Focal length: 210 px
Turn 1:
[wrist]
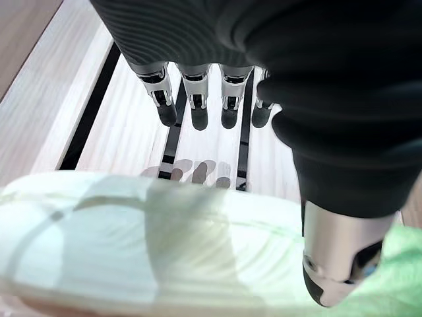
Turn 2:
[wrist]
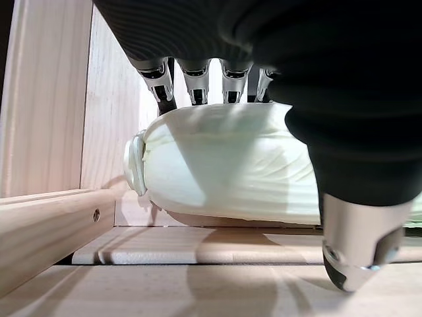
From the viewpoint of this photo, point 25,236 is 8 centimetres away.
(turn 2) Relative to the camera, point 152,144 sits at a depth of 13 centimetres.
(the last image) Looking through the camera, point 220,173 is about 12 centimetres away.
